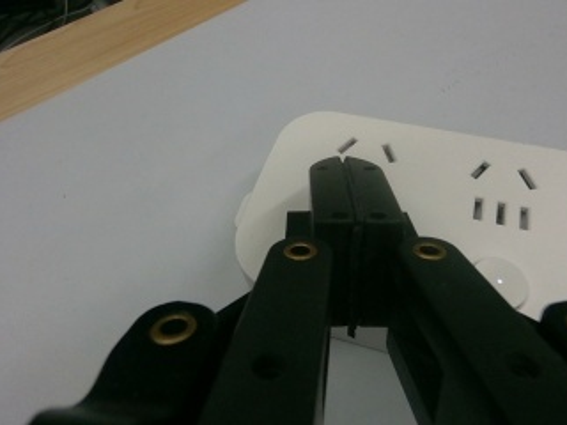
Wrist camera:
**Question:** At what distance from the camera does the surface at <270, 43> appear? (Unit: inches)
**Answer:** 8.0

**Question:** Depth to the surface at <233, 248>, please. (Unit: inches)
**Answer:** 5.7

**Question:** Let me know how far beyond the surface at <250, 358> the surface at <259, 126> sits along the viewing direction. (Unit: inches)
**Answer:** 4.7

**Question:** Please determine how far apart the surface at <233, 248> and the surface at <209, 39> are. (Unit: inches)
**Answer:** 5.0

